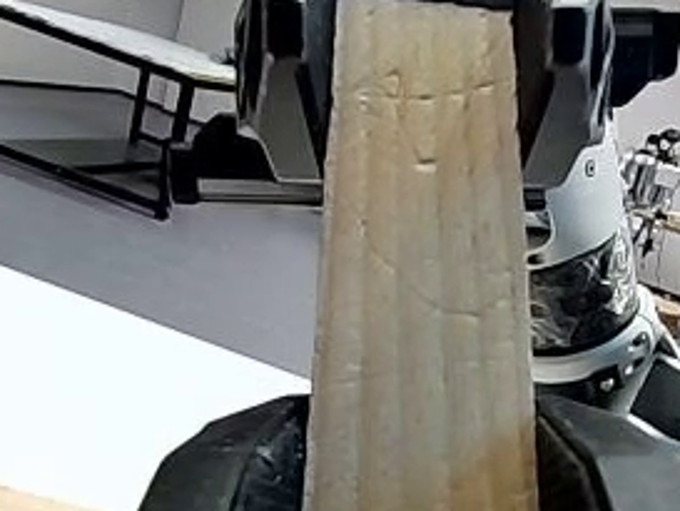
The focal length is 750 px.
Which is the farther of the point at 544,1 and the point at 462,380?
the point at 544,1

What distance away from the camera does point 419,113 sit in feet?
0.373

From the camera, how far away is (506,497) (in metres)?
0.080

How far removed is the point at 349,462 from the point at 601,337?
284 millimetres

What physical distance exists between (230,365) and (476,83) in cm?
57.4

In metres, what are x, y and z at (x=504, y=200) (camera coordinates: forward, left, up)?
(0.104, -0.023, 0.007)

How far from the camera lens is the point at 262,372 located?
0.667m

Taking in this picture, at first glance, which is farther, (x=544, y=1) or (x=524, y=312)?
(x=544, y=1)

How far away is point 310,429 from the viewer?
8.5cm

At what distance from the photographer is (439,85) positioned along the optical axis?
0.382 feet

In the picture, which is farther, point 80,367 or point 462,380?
point 80,367

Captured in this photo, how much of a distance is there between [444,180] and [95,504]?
392 mm

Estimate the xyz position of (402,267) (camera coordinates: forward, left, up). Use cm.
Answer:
(9.7, -0.8, -0.2)

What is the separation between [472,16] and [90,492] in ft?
1.312

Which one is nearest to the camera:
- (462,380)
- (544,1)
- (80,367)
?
(462,380)

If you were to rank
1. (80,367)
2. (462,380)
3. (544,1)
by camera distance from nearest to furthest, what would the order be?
(462,380)
(544,1)
(80,367)

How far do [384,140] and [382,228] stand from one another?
1.6cm

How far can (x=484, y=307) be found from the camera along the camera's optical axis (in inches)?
3.69

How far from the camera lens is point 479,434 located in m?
0.084

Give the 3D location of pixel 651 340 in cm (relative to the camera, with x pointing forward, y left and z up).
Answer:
(35.6, -15.2, -4.1)

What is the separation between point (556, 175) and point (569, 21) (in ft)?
0.093

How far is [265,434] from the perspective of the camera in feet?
0.262

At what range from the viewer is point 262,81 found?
0.140 meters
